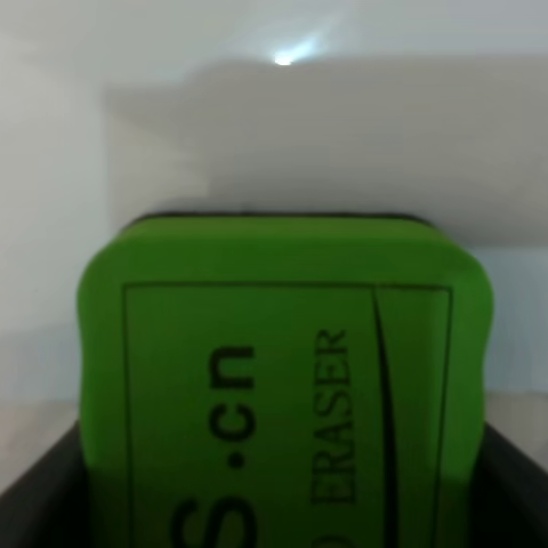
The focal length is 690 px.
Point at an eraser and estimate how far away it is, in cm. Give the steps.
Location: (285, 365)
Edge pixels: (81, 380), (482, 380)
Size in pixels = 482 − 81 = 401 px
True size ≈ 5.4 cm
Distance = focal length × true size / size in pixels = 690 × 5.4 / 401 = 9.3 cm
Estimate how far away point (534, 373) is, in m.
0.125
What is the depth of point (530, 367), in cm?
12.5
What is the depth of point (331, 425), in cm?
9.6
